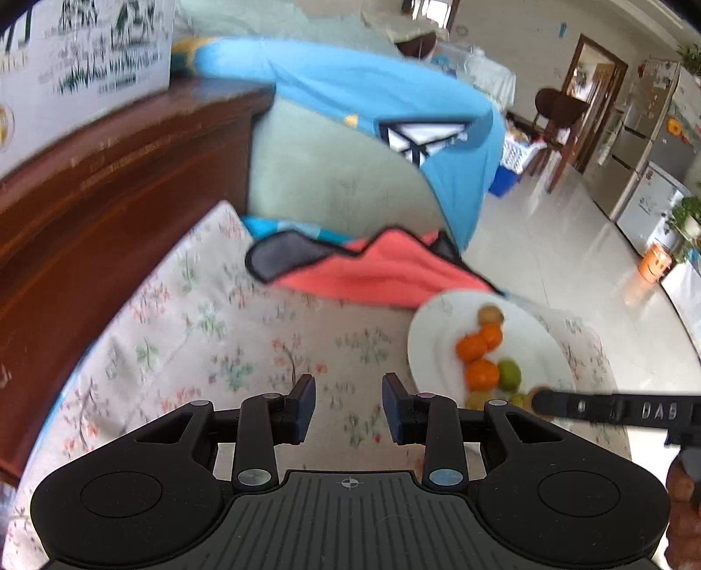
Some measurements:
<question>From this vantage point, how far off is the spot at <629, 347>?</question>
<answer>98.6 centimetres</answer>
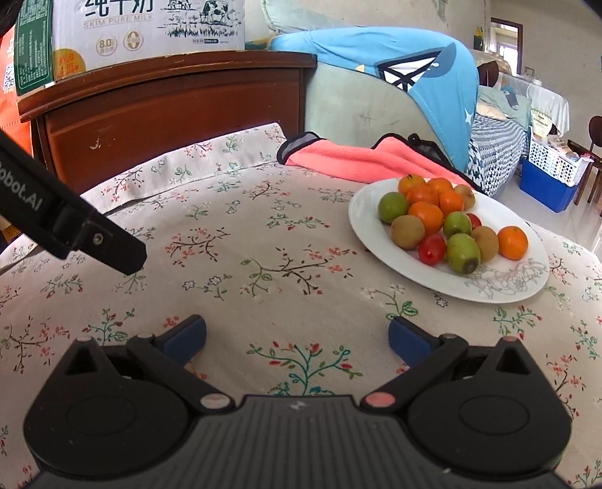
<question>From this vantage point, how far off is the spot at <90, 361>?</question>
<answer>6.6 centimetres</answer>
